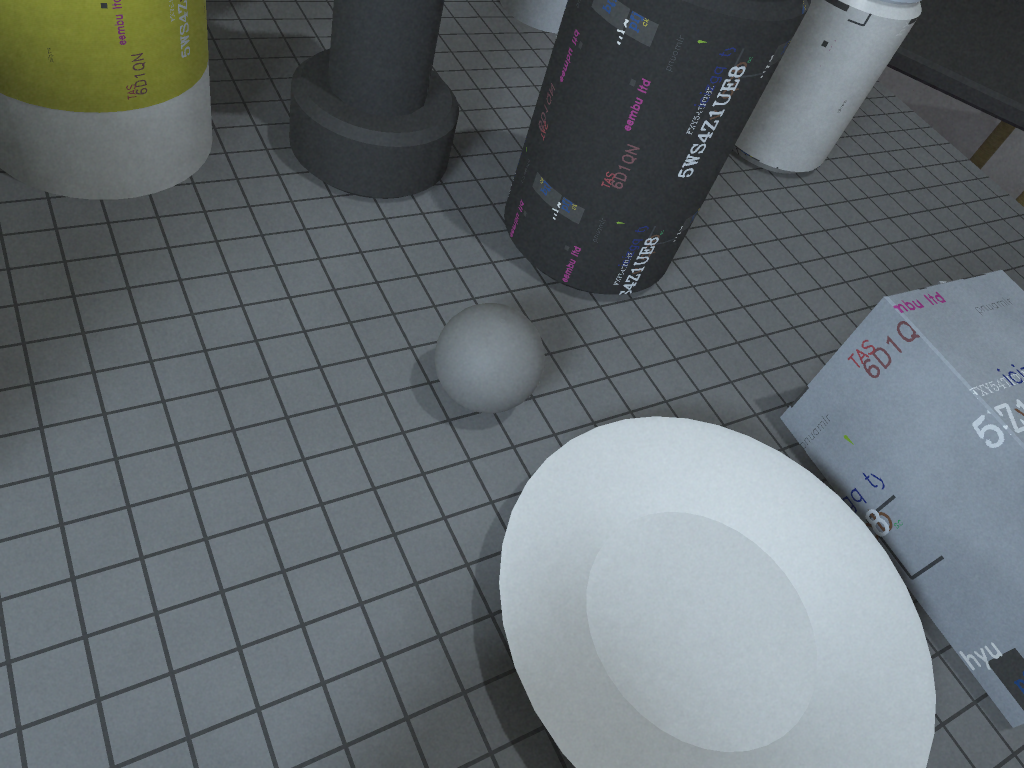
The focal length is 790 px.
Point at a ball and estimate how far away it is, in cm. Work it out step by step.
Location: (489, 358)
Endpoints: (434, 358), (544, 358)
Size in the image = 544 - 434 = 110 px
Physical size ≈ 3.8 cm
Depth = focal length * physical size / size in the image = 790 * 3.8 / 110 = 27.3 cm
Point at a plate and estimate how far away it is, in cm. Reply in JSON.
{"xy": [708, 609], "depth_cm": 26.3}
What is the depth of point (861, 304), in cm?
39.7
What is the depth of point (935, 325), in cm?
27.2
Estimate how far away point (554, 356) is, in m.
0.322
